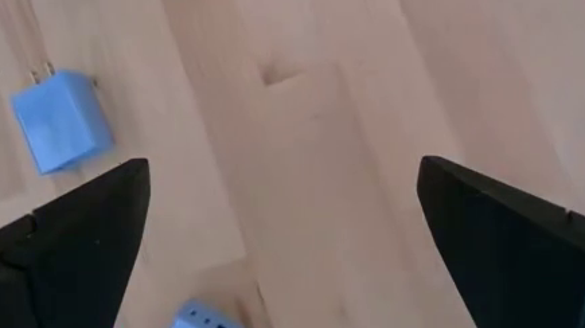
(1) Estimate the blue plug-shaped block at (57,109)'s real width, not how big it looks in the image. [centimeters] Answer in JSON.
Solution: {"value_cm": 4.9}
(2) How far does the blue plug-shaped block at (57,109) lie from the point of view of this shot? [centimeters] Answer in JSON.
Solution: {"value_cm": 27.8}
